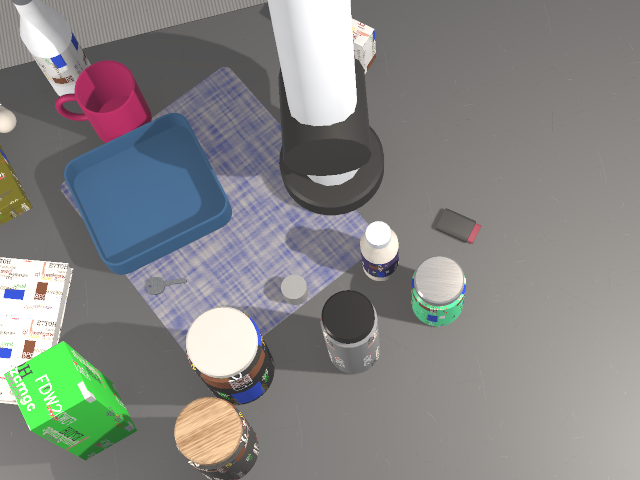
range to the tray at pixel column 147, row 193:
1.42m
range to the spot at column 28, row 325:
1.35m
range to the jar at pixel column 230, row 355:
1.18m
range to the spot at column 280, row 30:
1.04m
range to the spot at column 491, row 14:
1.47m
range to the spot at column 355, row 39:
1.39m
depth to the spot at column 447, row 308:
1.26m
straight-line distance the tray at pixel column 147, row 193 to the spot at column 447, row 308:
0.43m
